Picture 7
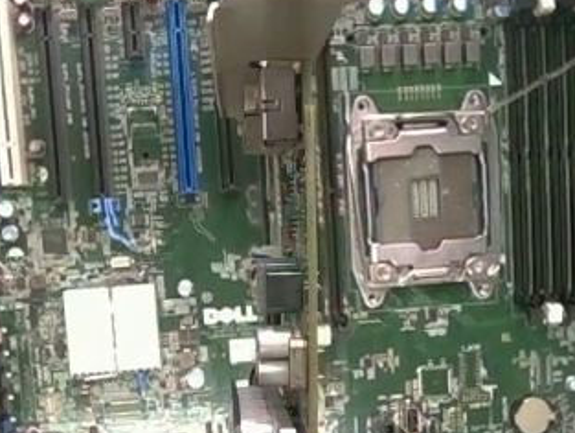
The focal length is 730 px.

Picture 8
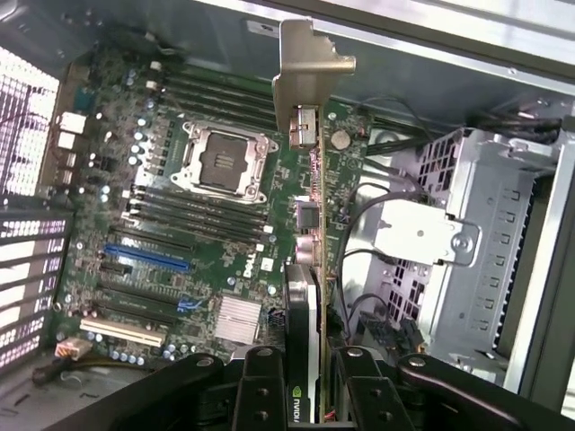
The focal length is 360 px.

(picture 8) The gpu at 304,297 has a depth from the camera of 13 centimeters.
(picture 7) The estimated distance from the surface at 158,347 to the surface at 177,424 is 4 centimeters.
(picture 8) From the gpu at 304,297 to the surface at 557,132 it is 24 centimeters.
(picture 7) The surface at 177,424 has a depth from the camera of 35 centimeters.
